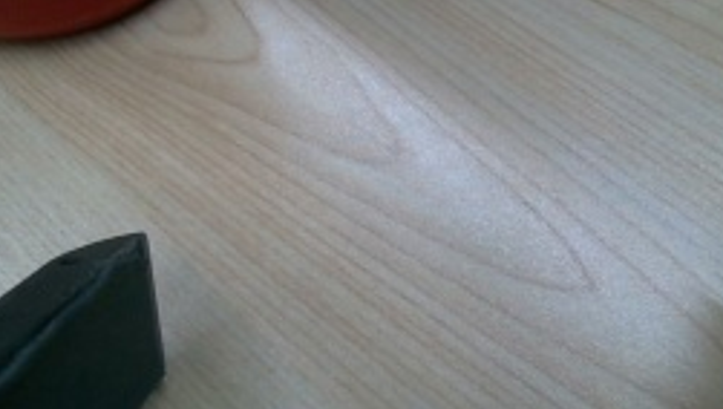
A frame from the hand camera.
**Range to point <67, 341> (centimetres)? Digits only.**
6.3

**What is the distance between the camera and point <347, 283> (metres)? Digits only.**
0.103

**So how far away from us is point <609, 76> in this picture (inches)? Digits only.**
4.7

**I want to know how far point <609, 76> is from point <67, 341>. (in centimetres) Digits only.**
10.3

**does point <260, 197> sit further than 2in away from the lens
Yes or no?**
yes

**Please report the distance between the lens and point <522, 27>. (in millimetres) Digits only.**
126

